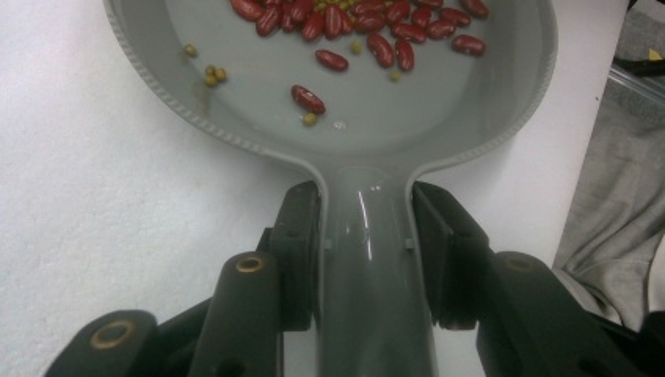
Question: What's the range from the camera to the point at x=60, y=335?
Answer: About 103 millimeters.

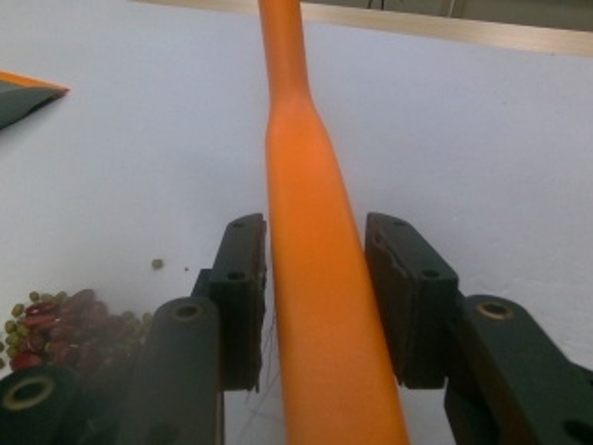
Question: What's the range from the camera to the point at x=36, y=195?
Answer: About 214 millimeters.

